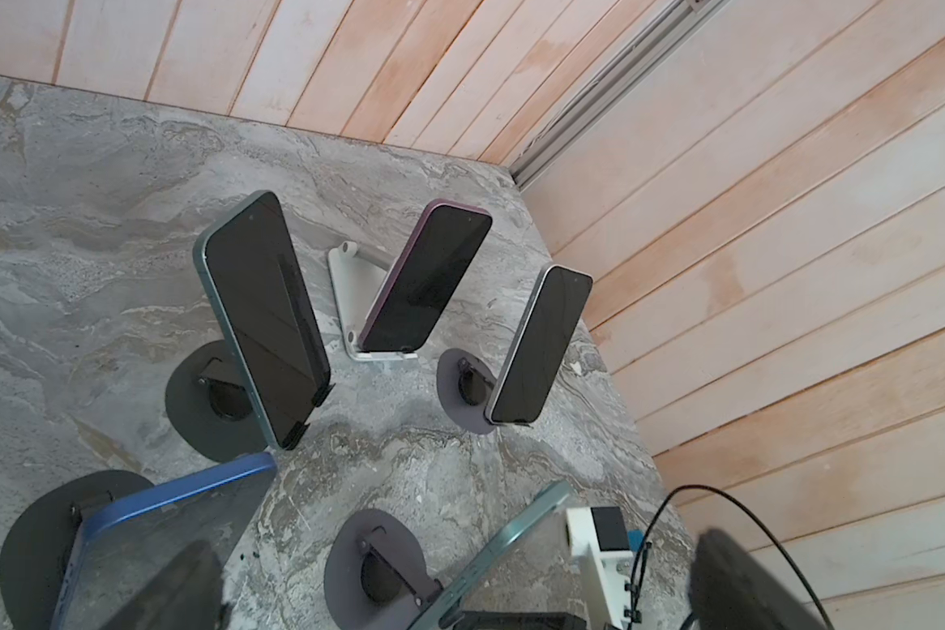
1. The blue-edged phone at [204, 506] is the destination. Which way should the part-hidden dark stand at [36, 546] be pushed: left or right?
right
2. In the wrist camera image, does the dark-edged phone at [436, 255] need to be moved right or left to be at the part-hidden dark stand at [36, 546]?
left
3. which direction does the part-hidden dark stand at [36, 546] need to be dragged to reach the white stand at [355, 272], right or left?
right
4. Hey, in this wrist-cam shot, is the part-hidden dark stand at [36, 546] down or up from the dark-edged phone at [436, 255]?
down
